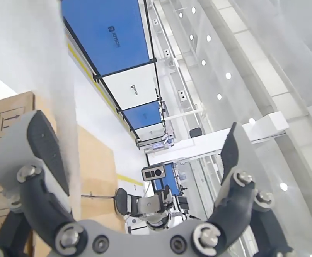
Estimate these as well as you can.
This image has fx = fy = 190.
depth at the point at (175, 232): 6cm.
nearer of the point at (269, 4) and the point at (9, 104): The point at (9, 104).
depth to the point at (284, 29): 443cm.
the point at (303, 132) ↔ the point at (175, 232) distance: 578cm.
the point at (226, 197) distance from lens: 8cm.
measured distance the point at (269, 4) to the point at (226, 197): 615cm.
